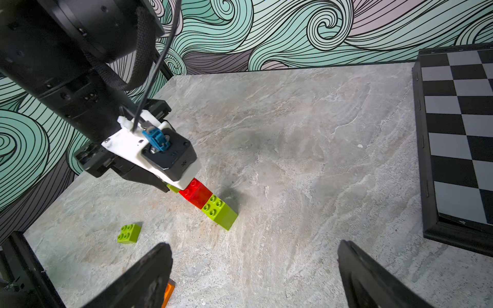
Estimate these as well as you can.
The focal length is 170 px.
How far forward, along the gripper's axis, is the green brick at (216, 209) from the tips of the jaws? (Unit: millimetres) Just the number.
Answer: 154
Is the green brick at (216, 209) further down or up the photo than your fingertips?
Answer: up
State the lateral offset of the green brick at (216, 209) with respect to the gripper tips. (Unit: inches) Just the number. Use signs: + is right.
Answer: -2.3
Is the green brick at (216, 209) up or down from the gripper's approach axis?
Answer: down
